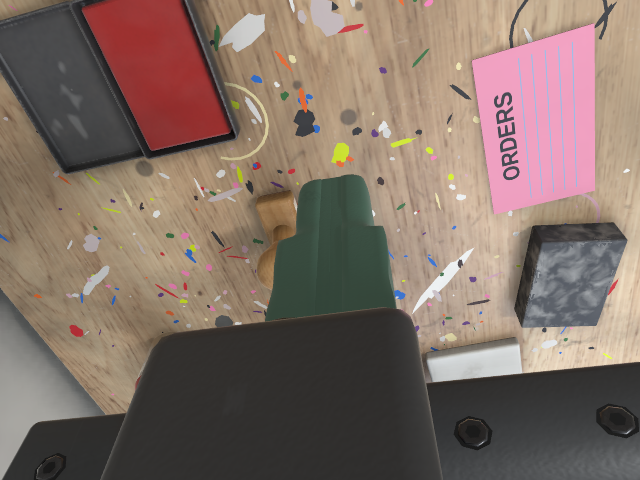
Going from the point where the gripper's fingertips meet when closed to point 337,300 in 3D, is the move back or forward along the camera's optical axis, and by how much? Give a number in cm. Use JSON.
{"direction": "back", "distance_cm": 5.3}

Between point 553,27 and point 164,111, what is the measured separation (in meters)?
0.262

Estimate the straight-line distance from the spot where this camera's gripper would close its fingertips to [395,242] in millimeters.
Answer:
268

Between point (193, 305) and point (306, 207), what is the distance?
36.1 cm

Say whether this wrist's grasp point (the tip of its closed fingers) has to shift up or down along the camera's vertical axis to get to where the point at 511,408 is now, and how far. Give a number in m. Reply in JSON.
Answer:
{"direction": "down", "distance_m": 0.031}

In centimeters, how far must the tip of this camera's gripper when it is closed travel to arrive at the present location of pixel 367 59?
20.8

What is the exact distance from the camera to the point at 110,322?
1.604ft

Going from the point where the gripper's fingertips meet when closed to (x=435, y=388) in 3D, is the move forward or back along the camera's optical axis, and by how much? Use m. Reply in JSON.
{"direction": "back", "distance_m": 0.087}

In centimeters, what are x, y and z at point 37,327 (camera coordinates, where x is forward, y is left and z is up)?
(49.7, 28.3, -8.8)

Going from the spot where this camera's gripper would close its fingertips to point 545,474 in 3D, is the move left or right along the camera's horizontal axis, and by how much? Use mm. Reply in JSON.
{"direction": "right", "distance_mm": 21}

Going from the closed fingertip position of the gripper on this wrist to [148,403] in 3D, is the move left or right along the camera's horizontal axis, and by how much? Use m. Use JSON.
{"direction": "left", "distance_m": 0.024}

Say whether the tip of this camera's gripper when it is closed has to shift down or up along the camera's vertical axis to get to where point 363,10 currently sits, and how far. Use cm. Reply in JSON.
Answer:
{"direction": "up", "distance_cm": 13.7}

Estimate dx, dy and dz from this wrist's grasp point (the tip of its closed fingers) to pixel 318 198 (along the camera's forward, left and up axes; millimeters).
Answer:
(-18, 7, 4)

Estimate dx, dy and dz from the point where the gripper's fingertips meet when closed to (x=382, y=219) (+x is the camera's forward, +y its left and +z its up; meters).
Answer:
(0.248, -0.045, 0.009)

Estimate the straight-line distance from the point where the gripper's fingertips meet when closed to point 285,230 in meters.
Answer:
0.232

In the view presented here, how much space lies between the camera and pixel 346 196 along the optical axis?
137 mm

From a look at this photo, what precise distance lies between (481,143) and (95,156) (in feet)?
0.952

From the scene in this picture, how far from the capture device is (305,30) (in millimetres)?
321

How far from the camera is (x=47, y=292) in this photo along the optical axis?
18.41 inches

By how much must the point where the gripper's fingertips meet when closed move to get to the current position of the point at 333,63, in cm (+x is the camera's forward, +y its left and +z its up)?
(17.5, -0.3, 11.1)
